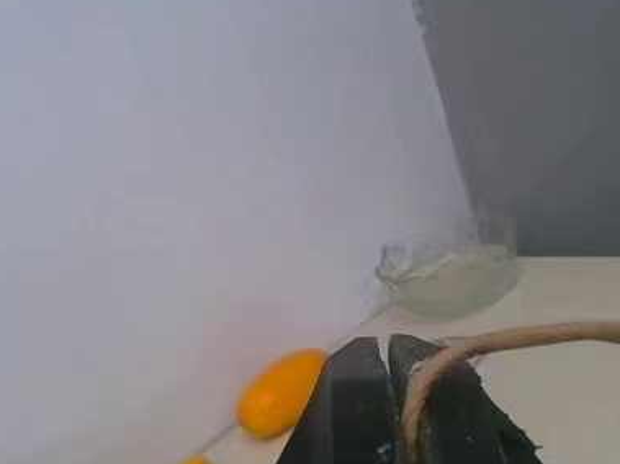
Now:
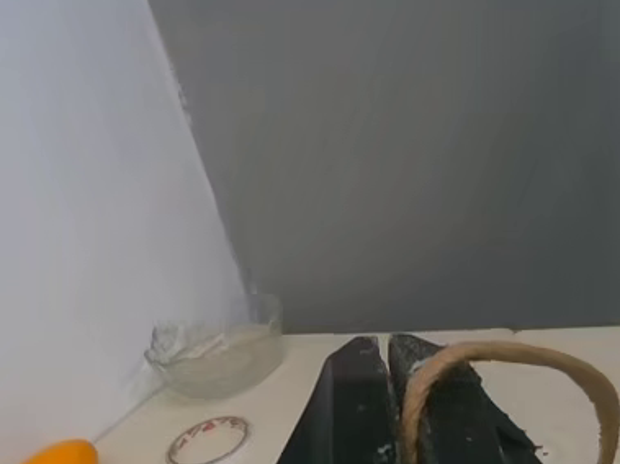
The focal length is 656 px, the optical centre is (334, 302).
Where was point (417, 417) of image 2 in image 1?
on the gripper
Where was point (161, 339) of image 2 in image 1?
[390, 256]
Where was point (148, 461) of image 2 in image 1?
hidden
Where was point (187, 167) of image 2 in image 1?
[419, 81]
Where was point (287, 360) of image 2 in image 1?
[520, 283]
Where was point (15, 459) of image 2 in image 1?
[260, 363]
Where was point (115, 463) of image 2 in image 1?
hidden
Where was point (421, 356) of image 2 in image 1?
on the gripper
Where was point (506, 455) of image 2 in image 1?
on the gripper
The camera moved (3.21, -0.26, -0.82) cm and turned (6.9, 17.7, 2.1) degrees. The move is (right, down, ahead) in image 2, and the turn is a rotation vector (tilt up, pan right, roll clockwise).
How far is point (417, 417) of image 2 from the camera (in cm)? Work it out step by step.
Same point in image 1: it moves with the camera, so can't triangulate
Depth by eye ≈ 7.0 cm
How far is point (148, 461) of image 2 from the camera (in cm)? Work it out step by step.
Same point in image 1: hidden, so can't triangulate
Depth by eye ≈ 64.5 cm
